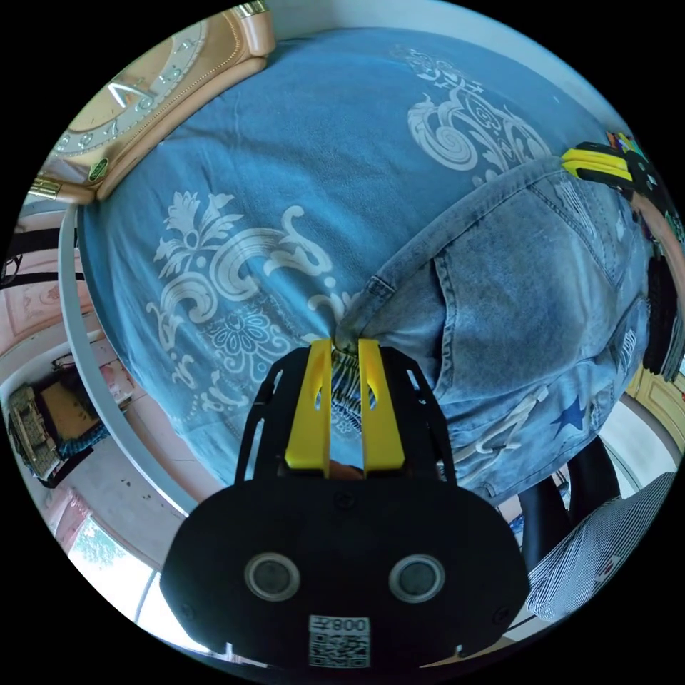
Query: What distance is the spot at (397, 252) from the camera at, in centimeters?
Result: I'd estimate 20.6 cm.
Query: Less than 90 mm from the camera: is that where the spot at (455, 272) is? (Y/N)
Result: N
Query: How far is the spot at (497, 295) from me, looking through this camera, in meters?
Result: Its depth is about 0.217 m.
